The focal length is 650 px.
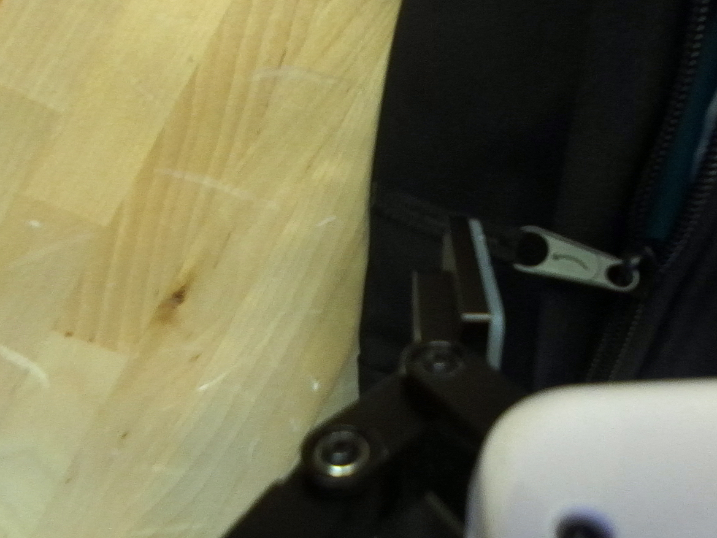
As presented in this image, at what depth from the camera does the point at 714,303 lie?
0.217 m

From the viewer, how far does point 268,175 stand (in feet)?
0.804

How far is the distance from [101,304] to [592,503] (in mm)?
203

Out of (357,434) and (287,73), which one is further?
(287,73)

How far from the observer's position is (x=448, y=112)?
0.238 metres

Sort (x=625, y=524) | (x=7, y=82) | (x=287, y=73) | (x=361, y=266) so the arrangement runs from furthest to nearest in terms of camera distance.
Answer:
(x=361, y=266)
(x=287, y=73)
(x=7, y=82)
(x=625, y=524)

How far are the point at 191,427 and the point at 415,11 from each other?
0.183m

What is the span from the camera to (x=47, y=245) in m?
0.222

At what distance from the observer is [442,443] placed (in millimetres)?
103

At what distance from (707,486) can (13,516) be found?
0.249 metres

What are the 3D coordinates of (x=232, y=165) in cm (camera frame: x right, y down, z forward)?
(-4.6, -3.8, 23.8)

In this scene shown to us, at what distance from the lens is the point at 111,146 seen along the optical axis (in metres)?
0.220

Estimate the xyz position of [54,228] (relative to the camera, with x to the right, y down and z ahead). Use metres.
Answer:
(-0.100, -0.014, 0.221)

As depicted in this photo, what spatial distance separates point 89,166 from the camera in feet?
0.720

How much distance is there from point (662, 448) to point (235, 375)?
0.695 feet

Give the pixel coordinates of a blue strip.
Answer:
[700,127]

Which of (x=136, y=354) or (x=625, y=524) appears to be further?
(x=136, y=354)

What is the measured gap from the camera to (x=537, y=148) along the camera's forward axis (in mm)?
232
